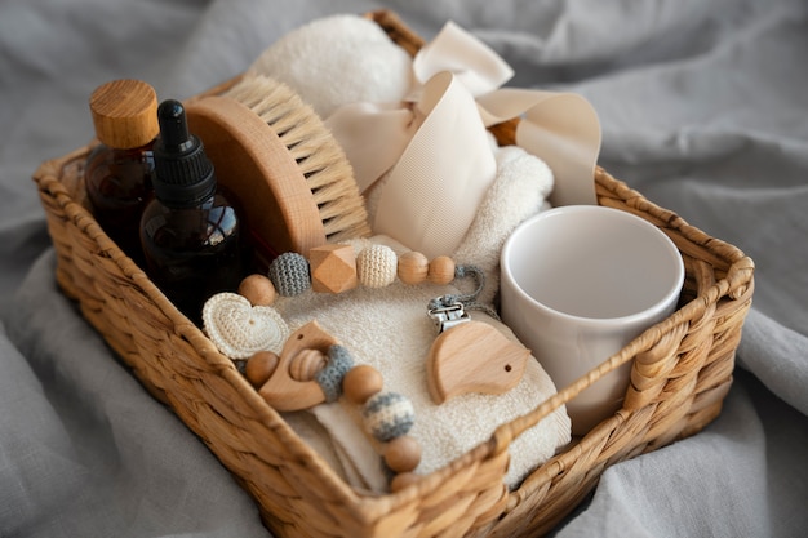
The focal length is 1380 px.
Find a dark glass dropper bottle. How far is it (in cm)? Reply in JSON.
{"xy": [190, 221], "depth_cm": 61.7}
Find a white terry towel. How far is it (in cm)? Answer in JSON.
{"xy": [411, 341], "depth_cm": 61.0}
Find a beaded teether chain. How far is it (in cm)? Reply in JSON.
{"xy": [334, 365], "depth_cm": 58.1}
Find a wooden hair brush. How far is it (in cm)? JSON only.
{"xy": [279, 167], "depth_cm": 63.6}
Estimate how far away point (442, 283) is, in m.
0.64
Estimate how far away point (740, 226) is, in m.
0.78
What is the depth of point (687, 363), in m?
0.62
